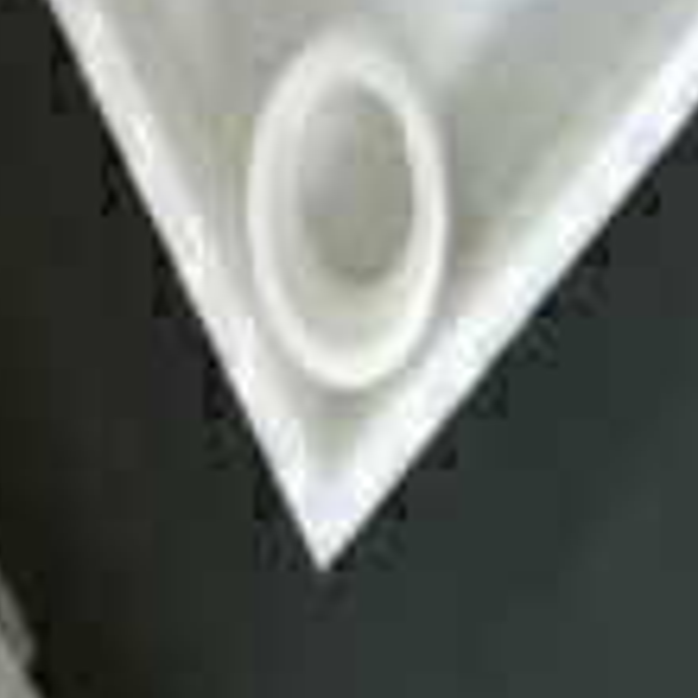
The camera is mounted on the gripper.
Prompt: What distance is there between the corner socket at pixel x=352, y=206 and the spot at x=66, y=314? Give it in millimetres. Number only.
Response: 56

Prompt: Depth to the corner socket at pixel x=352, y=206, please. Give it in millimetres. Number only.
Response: 188

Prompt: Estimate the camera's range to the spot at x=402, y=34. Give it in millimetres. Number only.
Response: 183

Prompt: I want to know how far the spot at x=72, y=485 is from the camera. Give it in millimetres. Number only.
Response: 203

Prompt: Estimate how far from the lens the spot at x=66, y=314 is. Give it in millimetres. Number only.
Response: 198

